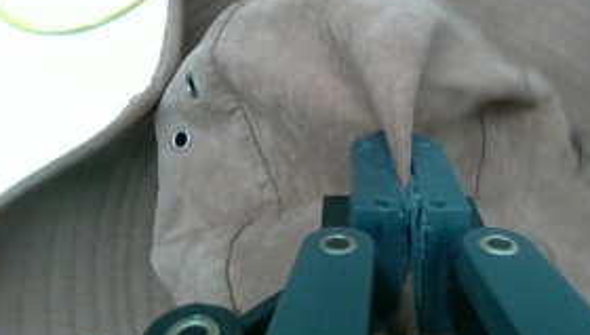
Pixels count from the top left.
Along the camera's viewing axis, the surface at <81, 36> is 0.304 m out.
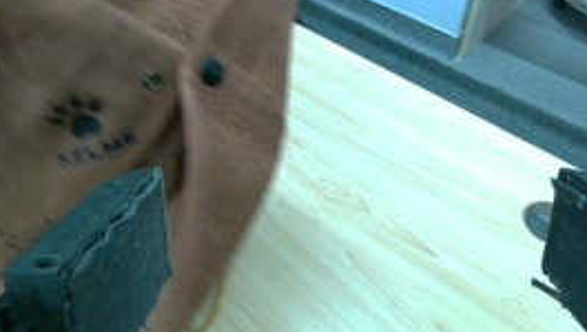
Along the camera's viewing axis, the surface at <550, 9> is 1.823 m out.
